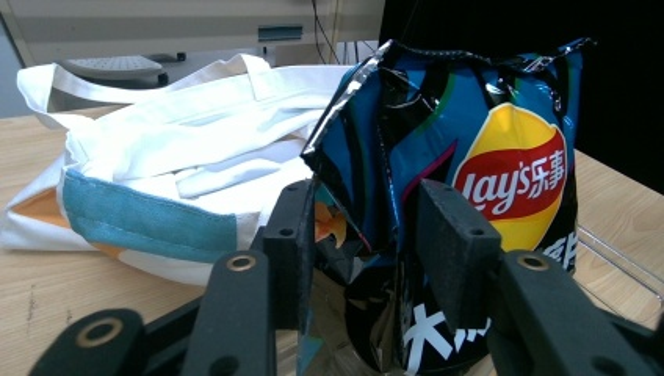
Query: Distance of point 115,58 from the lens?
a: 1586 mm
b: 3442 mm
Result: a
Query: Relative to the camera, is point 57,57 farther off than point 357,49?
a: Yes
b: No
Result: b
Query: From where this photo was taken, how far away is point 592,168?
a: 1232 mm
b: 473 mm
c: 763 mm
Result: b
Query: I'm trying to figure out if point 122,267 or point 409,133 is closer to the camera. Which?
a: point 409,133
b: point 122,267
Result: a
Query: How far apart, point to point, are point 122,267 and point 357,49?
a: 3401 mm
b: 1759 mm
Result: b
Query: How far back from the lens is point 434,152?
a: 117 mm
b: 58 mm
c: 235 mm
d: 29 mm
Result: a
